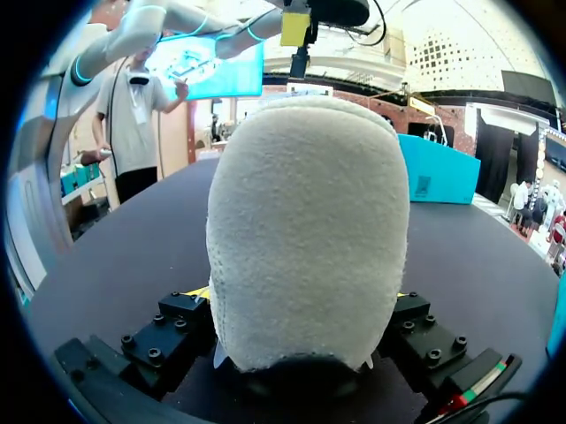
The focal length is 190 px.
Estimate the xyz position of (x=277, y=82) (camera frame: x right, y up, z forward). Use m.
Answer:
(-0.604, 4.537, 5.061)

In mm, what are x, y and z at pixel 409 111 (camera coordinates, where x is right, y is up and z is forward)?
(3746, 3455, 4518)

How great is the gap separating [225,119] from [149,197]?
4.524 meters

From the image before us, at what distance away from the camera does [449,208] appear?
332 mm

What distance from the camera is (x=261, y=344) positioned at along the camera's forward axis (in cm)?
4.6

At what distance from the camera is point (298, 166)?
0.047 metres

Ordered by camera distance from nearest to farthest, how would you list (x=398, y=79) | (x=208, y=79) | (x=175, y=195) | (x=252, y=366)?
(x=252, y=366), (x=175, y=195), (x=208, y=79), (x=398, y=79)

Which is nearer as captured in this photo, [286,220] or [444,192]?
[286,220]

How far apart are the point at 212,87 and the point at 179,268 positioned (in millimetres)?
1474

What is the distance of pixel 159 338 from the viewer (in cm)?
4.4

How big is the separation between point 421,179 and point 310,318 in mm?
401

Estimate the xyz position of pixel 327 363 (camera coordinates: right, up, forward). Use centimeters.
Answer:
(1.0, -4.5, 4.3)

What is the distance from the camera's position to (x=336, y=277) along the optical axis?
0.047 metres

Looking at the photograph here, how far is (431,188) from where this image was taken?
0.338 meters

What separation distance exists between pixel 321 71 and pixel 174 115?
4514mm

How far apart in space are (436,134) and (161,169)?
5.949m

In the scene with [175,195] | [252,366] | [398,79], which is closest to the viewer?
[252,366]

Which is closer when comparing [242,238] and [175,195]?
[242,238]

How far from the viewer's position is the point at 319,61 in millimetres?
4263

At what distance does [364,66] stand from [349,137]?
6847mm

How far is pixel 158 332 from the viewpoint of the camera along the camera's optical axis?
0.047 m

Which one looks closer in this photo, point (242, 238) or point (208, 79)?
point (242, 238)

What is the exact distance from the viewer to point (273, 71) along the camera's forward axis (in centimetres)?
471.9
